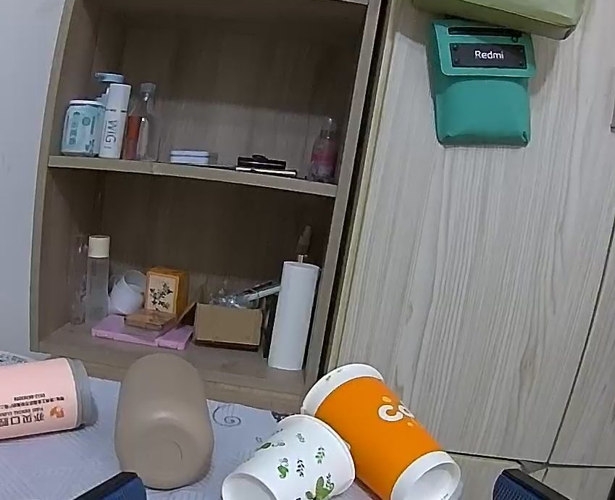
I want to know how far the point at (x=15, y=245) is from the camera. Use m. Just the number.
1.152
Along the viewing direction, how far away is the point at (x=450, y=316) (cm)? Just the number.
74.7
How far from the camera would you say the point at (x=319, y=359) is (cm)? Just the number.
83.3
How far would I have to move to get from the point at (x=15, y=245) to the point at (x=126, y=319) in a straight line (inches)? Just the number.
18.6
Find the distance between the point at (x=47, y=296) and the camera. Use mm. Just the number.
848
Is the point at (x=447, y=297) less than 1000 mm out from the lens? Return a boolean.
true
